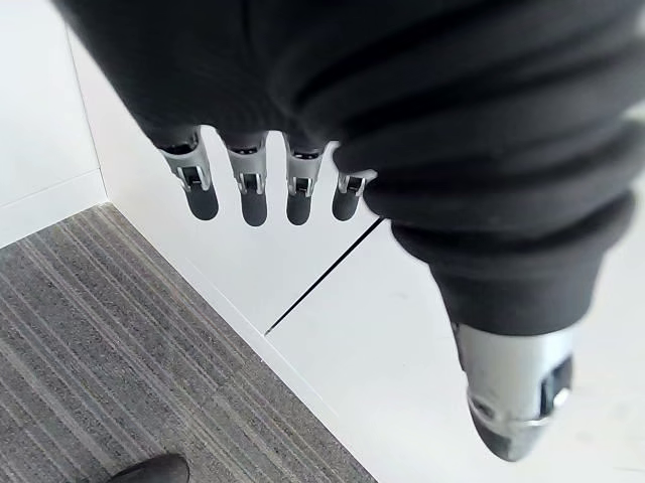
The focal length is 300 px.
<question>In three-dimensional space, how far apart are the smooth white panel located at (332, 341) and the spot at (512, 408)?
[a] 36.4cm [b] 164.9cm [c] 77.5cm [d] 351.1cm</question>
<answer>a</answer>
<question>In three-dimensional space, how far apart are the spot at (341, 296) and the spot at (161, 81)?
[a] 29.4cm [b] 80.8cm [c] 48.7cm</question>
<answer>a</answer>
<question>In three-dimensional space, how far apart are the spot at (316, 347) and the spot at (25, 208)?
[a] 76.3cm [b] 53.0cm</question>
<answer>b</answer>
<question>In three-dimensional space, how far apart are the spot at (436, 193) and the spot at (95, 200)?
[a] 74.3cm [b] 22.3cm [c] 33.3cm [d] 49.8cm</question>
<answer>a</answer>
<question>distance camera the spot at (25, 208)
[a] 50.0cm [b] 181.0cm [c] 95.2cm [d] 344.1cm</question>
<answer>a</answer>
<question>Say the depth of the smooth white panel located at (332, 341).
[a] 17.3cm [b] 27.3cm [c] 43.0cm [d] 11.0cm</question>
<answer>c</answer>
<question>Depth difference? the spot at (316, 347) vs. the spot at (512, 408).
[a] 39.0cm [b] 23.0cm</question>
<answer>a</answer>
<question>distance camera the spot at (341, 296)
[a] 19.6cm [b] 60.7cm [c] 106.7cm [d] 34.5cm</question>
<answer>d</answer>
